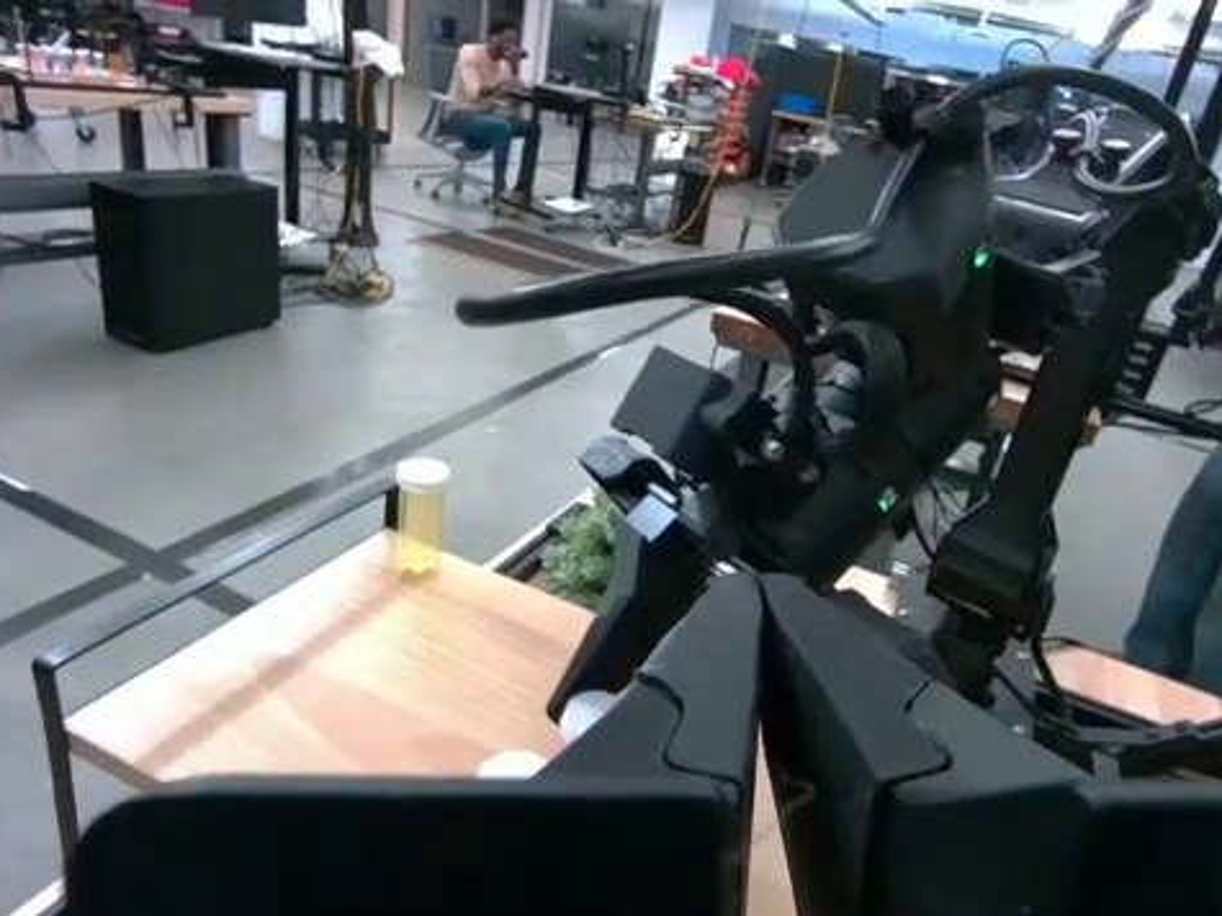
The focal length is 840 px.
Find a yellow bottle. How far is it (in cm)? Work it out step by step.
Location: (423, 474)
Edges: (421, 459), (421, 572)
Size in pixels = 572 - 459 = 113 px
Physical size ~ 6.4 cm
Depth = focal length * physical size / size in pixels = 840 * 6.4 / 113 = 47.6 cm
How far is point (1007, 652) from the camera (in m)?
0.676
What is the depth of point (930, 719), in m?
0.067
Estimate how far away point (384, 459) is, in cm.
251.1
